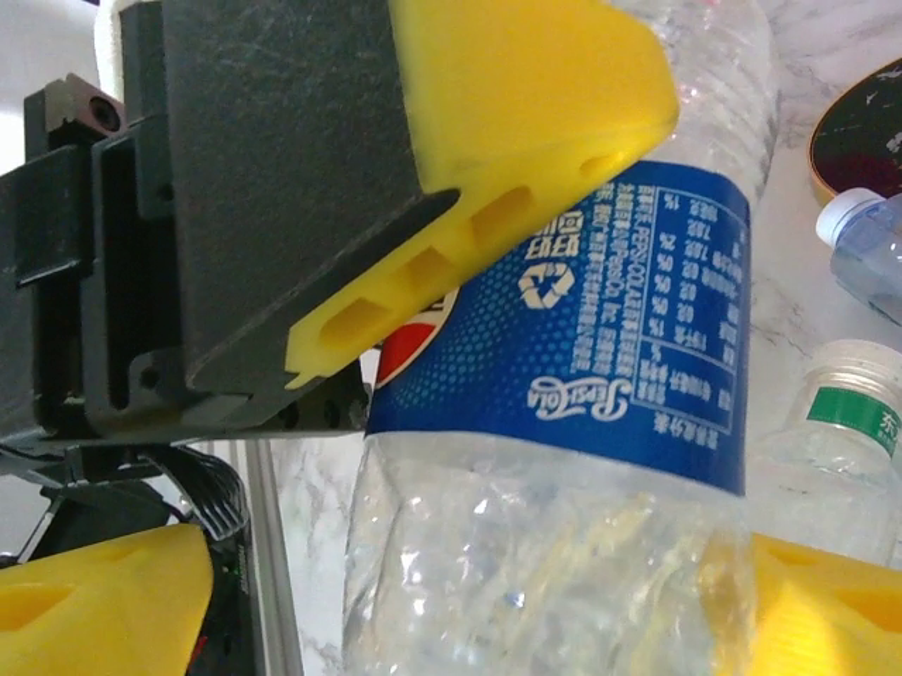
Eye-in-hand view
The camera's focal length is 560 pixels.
Quick one: fingertip distance to the blue-labelled bottle located at (592,352)? Round it. Spell it out.
two inches
